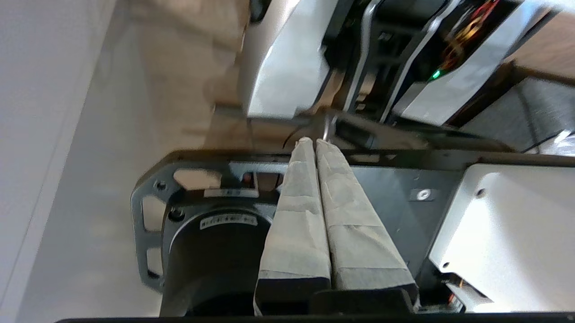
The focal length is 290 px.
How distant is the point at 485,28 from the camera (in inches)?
22.64

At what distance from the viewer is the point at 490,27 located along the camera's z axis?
1.862ft

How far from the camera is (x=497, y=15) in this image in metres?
0.552

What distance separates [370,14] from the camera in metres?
0.570

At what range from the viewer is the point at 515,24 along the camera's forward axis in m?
0.554

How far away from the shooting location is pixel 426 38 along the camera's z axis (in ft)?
2.040

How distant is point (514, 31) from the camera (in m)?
0.566
